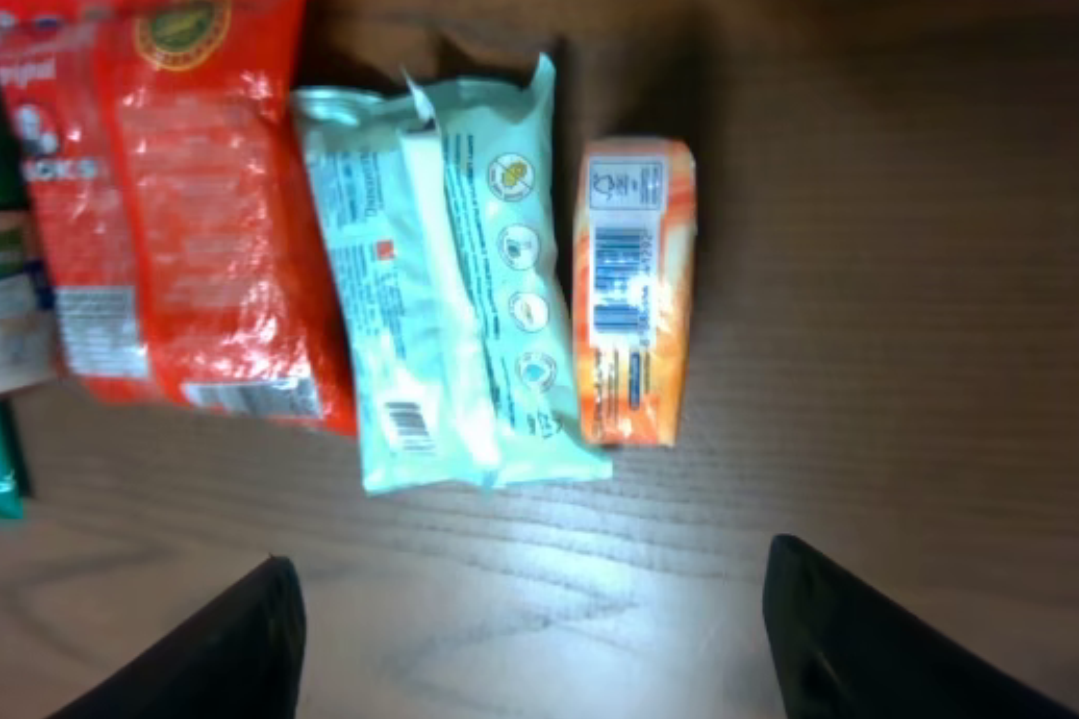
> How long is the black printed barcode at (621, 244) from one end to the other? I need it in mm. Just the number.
25
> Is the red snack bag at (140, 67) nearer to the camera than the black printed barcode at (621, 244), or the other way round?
black printed barcode
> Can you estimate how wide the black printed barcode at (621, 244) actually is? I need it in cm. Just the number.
1.2
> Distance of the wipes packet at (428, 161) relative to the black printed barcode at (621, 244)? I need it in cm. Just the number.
6.4
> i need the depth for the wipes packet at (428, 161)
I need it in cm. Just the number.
18.7
